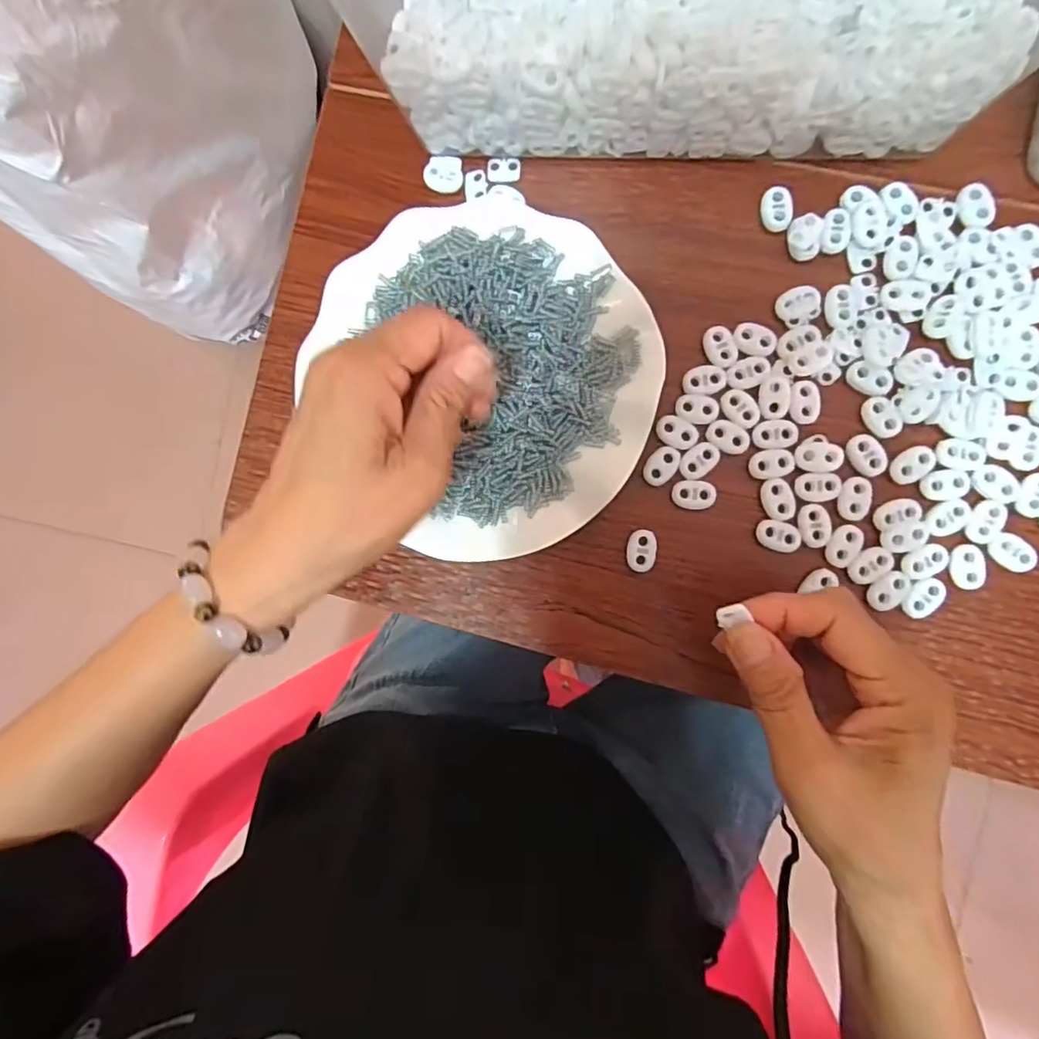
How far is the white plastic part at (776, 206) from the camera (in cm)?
30.2
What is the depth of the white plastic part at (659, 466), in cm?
30.6
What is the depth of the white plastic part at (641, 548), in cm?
30.9
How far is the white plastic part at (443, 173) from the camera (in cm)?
32.3
